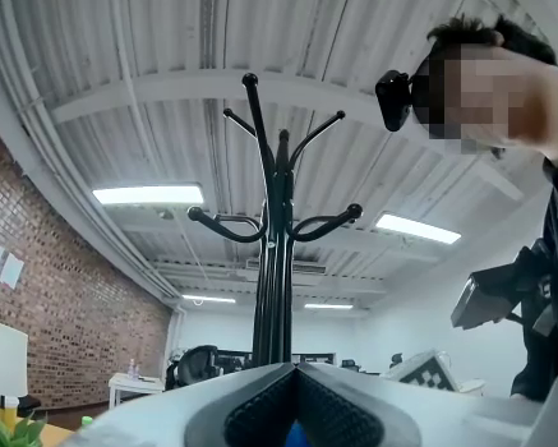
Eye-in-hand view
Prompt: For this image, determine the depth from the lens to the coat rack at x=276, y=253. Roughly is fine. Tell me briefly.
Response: Approximately 0.3 m.

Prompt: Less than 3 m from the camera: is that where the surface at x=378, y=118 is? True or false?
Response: True.

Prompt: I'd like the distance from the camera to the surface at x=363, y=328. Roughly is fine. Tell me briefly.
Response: Estimated at 4.4 m.

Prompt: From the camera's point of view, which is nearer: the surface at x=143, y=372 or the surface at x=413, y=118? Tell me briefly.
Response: The surface at x=413, y=118 is the nearer one.

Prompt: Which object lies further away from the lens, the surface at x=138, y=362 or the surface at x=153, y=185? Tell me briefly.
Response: It's the surface at x=138, y=362.

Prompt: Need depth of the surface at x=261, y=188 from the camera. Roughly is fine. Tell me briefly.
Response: I'd say 2.4 m.

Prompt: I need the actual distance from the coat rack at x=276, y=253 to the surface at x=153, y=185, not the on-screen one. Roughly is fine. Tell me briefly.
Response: Straight line: 1.7 m.

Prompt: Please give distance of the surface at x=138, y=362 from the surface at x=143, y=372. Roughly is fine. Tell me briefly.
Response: I'd say 0.4 m.

